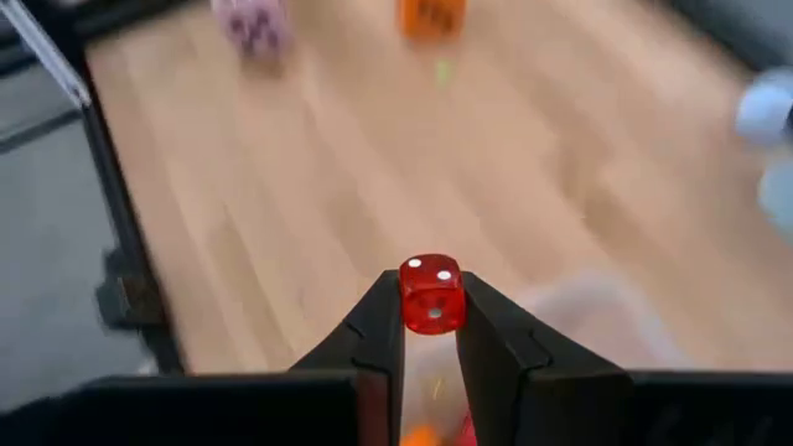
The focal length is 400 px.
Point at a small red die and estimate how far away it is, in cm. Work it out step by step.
Position in the image: (431, 295)
Edges: (429, 254), (436, 334)
Span in pixels = sqrt((436 - 429)**2 + (334 - 254)**2) = 80 px
Actual span ~ 1.9 cm
Distance from the camera = focal length * actual span / span in pixels = 400 * 1.9 / 80 = 9.5 cm
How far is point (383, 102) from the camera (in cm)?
50.4
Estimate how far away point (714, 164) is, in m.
0.45
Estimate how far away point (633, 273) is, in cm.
40.4
